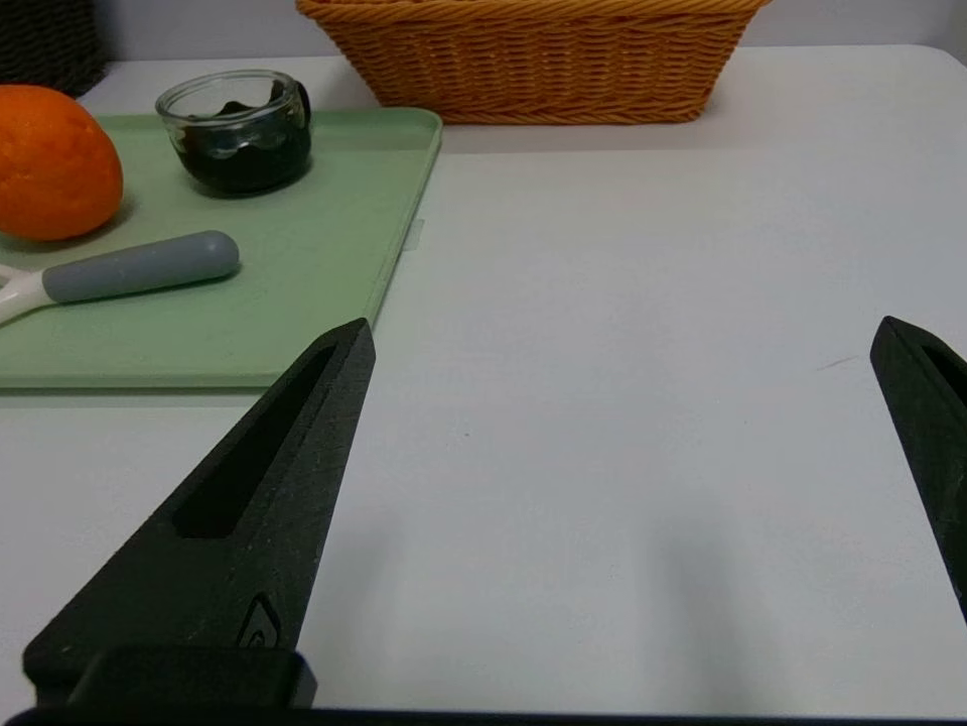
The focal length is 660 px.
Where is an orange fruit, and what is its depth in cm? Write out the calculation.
Pixel: (28, 159)
Edges: (28, 86), (28, 238)
Size in pixels = 238 - 86 = 152 px
Physical size ≈ 7.4 cm
Depth = focal length · physical size / size in pixels = 660 · 7.4 / 152 = 32.1 cm
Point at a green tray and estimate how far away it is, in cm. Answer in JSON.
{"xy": [217, 336], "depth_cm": 29.1}
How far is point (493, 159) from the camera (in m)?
0.417
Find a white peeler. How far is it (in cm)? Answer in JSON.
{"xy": [193, 258], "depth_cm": 30.7}
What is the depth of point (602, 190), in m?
0.384
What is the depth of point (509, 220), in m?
0.362
